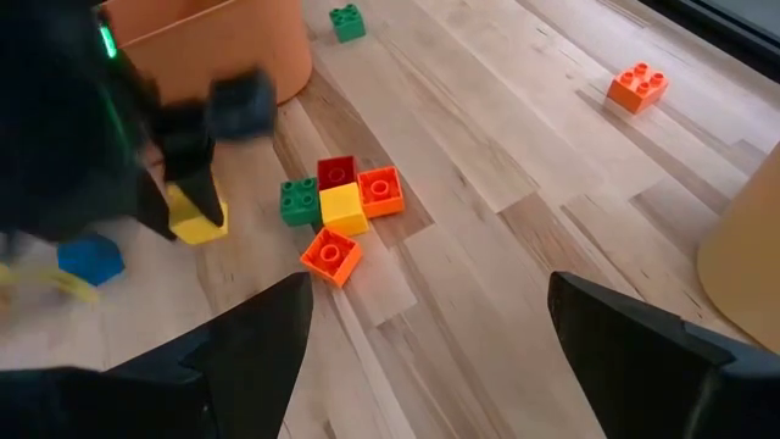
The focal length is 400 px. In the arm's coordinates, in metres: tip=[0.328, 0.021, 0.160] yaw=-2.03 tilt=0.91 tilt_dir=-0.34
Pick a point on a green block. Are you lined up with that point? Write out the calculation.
Green block: pixel (299, 200)
Where the gripper would land if lowered vertically: (456, 383)
Error right in the image ~ -0.114 m
Error up in the image ~ 0.136 m
Image right, in the arm's axes = (cos(yaw), sin(yaw)) = (cos(-2.03), sin(-2.03)) = (-0.443, -0.896)
Image up, in the arm's axes = (-sin(yaw), cos(yaw)) = (0.896, -0.443)
Move = error right * image right + error up * image up = -0.114 * (-0.443, -0.896) + 0.136 * (0.896, -0.443) = (0.172, 0.042) m
Target = tip + move = (0.328, 0.021) + (0.172, 0.042) = (0.500, 0.063) m
Distance to move = sqrt(0.172**2 + 0.042**2) = 0.177 m
Lined up (within 0.02 m)? 0.177 >= 0.02, so no
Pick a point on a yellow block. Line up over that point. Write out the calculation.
Yellow block: pixel (345, 220)
Where the gripper would land if lowered vertically: (456, 383)
Error right in the image ~ -0.073 m
Error up in the image ~ 0.111 m
Image right, in the arm's axes = (cos(yaw), sin(yaw)) = (cos(-2.03), sin(-2.03)) = (-0.443, -0.896)
Image up, in the arm's axes = (-sin(yaw), cos(yaw)) = (0.896, -0.443)
Move = error right * image right + error up * image up = -0.073 * (-0.443, -0.896) + 0.111 * (0.896, -0.443) = (0.132, 0.016) m
Target = tip + move = (0.328, 0.021) + (0.132, 0.016) = (0.460, 0.037) m
Distance to move = sqrt(0.132**2 + 0.016**2) = 0.133 m
Lined up already (within 0.02 m)? 0.133 >= 0.02, so no
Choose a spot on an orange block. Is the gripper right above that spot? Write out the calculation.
Orange block: pixel (640, 84)
Where the gripper would land if lowered vertically: (456, 383)
Error right in the image ~ 0.173 m
Error up in the image ~ 0.228 m
Image right, in the arm's axes = (cos(yaw), sin(yaw)) = (cos(-2.03), sin(-2.03)) = (-0.443, -0.896)
Image up, in the arm's axes = (-sin(yaw), cos(yaw)) = (0.896, -0.443)
Move = error right * image right + error up * image up = 0.173 * (-0.443, -0.896) + 0.228 * (0.896, -0.443) = (0.128, -0.256) m
Target = tip + move = (0.328, 0.021) + (0.128, -0.256) = (0.456, -0.235) m
Distance to move = sqrt(0.128**2 + (-0.256)**2) = 0.286 m
Lined up (within 0.02 m)? 0.286 >= 0.02, so no
